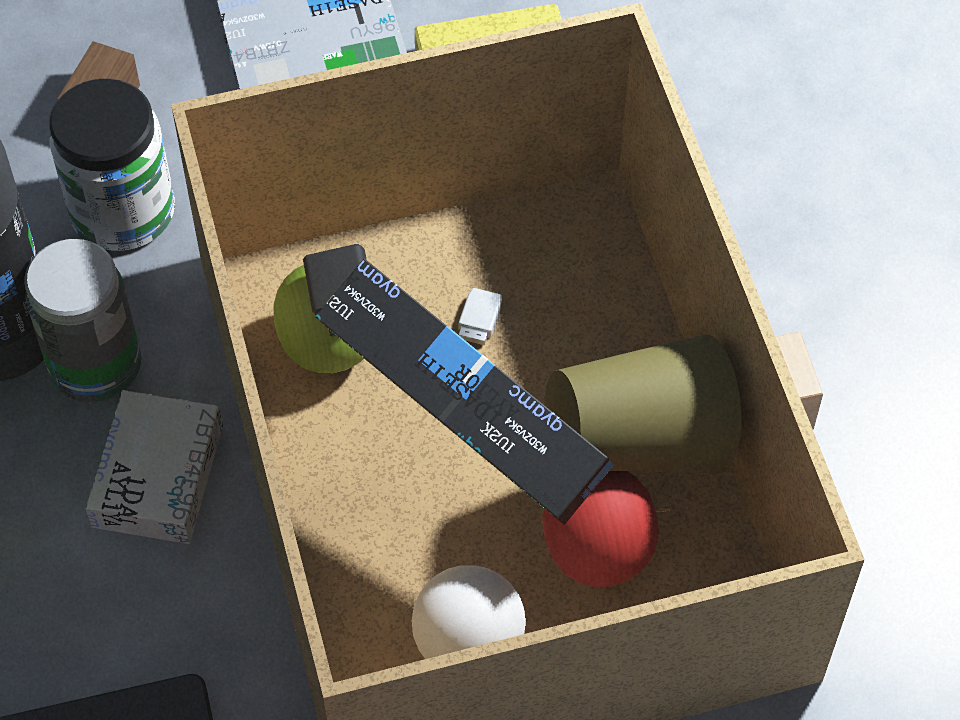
How far is point (369, 507) located from the jar seen at (82, 320)? Use meters. Answer in JSON. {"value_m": 0.21}
Give the depth of the box seen at (155, 467) relative to the camera. Use meters. Answer in JSON. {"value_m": 1.40}
If I drew a straight line from the plug seen at (479, 316) to the box seen at (155, 467), how long would it be? Use meters. Answer in JSON. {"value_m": 0.24}
Distance from point (231, 310) to point (526, 685)? Use meters. Answer in JSON. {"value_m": 0.27}
For this image, is the jar seen at (82, 320) less than 3 meters away from the camera? Answer in JSON. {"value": true}
At what distance from the camera does the plug seen at (479, 316) appear? Use meters. Answer in JSON. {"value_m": 1.47}
Camera distance of point (526, 685)? Use meters. Answer in JSON. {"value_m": 1.23}
